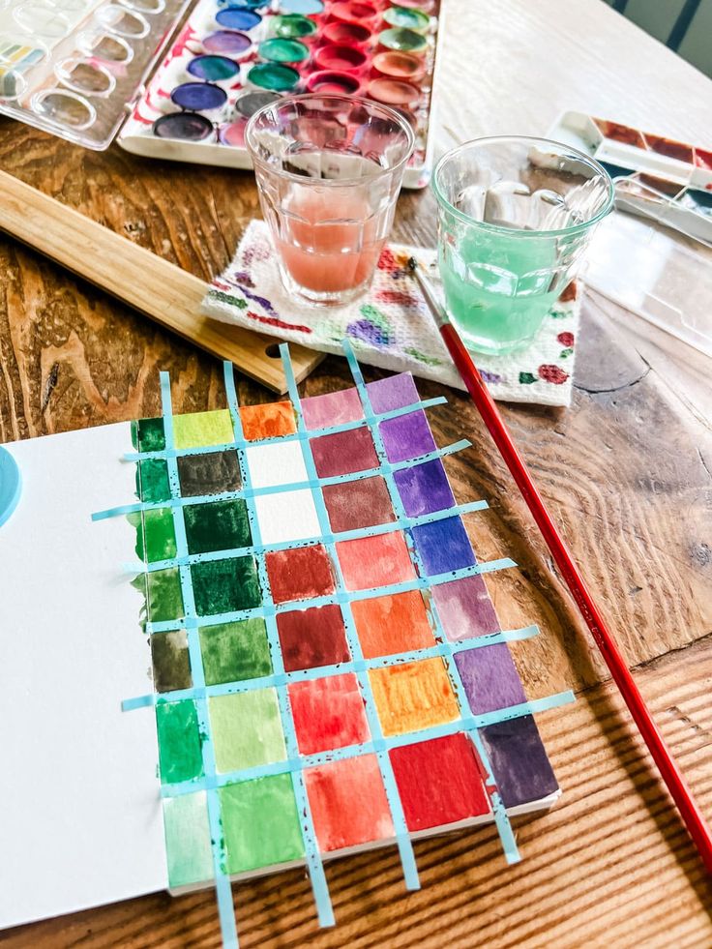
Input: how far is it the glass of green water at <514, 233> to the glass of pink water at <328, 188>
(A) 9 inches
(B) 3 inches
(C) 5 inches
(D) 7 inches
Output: B
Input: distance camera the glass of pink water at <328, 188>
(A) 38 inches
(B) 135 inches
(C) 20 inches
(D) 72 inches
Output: C
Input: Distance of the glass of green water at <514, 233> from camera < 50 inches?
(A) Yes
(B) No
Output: A
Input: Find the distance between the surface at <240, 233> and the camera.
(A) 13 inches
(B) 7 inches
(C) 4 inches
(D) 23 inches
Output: D
